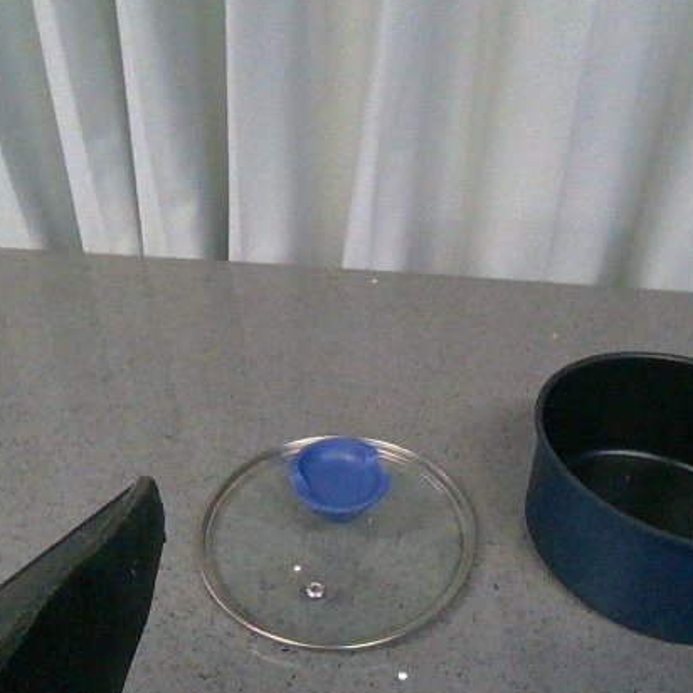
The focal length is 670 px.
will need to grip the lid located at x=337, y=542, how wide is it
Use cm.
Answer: Probably around 16.8 cm.
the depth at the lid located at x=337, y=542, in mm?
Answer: Maybe 412 mm.
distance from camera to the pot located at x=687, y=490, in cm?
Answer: The pot located at x=687, y=490 sits about 45.0 cm away.
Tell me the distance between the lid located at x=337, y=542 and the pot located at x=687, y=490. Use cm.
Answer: About 23.9 cm apart.
